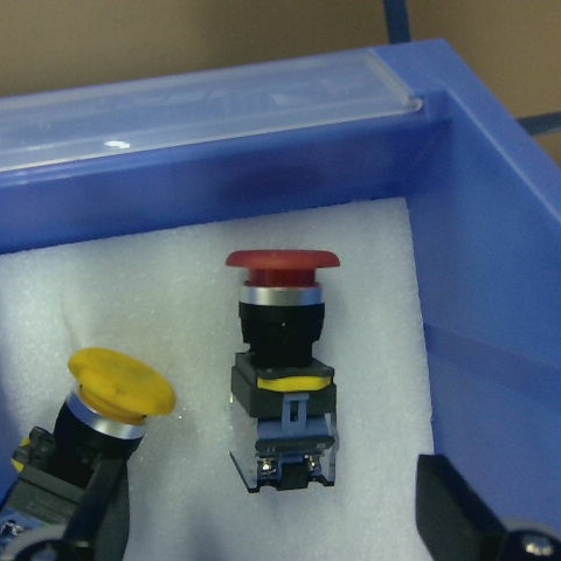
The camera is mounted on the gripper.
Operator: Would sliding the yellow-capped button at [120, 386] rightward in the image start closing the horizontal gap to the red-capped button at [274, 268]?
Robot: yes
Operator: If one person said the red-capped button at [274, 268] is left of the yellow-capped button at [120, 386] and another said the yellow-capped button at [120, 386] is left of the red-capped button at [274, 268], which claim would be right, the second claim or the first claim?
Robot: the second claim
